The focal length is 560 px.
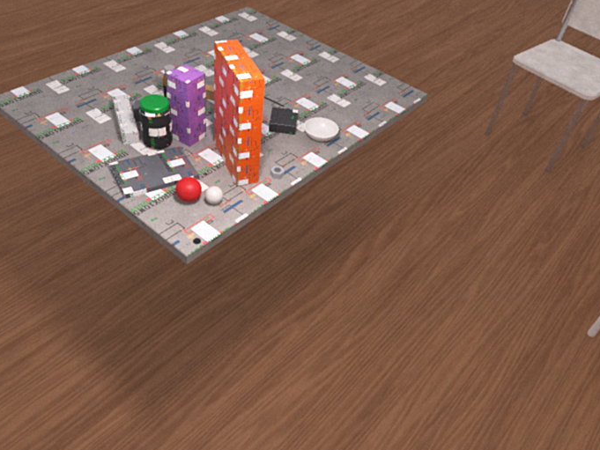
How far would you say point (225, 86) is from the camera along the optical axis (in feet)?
4.325

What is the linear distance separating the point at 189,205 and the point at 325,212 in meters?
1.186

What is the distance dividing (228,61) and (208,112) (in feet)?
1.292

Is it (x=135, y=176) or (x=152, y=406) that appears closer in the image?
(x=135, y=176)

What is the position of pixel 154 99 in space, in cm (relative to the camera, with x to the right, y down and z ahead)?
(-37.5, -32.5, 143.3)

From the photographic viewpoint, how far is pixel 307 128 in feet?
5.281

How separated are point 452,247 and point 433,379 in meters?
0.674

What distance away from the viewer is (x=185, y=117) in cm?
145.3

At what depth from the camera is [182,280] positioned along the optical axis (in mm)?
2119

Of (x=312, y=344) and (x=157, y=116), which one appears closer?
(x=157, y=116)

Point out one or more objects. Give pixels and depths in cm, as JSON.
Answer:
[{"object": "book", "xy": [152, 172], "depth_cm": 140.2}, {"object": "box", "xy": [187, 104], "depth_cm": 141.9}, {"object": "jar", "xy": [156, 121], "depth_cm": 142.3}]

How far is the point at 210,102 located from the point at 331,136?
39.8cm

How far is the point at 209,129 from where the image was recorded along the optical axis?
1579 mm

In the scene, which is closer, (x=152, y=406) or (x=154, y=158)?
(x=154, y=158)

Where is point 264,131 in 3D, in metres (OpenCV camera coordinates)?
(-0.102, -0.269, 1.600)

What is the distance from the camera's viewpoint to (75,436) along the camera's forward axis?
1.660 m

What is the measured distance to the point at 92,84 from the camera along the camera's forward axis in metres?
1.683

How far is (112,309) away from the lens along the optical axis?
6.537 feet
